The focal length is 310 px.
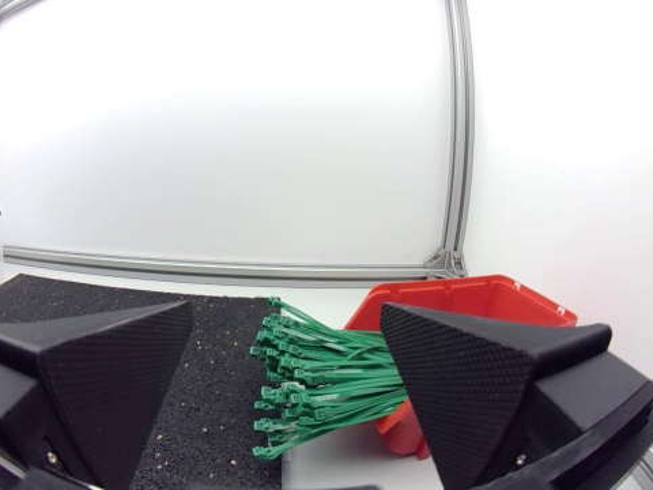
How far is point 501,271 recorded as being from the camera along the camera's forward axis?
0.505m

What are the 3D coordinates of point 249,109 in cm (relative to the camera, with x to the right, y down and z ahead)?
(-14.5, -26.4, 54.8)

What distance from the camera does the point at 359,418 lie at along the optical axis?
0.199m

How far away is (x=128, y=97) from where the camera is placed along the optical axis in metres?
0.494

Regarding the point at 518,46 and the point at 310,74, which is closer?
the point at 518,46

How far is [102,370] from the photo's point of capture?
0.184 feet

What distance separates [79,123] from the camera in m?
0.485

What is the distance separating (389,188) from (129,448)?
2.059 ft

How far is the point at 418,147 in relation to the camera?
0.617 meters

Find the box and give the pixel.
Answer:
(465, 306)

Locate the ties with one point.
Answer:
(324,381)

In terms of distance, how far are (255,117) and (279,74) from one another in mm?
102

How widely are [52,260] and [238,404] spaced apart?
62.6cm

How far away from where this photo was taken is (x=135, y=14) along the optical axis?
43.6cm

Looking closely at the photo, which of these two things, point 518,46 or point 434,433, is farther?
point 518,46

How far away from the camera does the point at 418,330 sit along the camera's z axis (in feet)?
0.312

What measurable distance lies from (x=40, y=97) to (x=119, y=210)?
388mm

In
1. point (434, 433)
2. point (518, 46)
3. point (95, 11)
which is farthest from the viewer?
point (95, 11)

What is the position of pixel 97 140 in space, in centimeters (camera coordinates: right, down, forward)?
(-49.0, -22.3, 50.6)
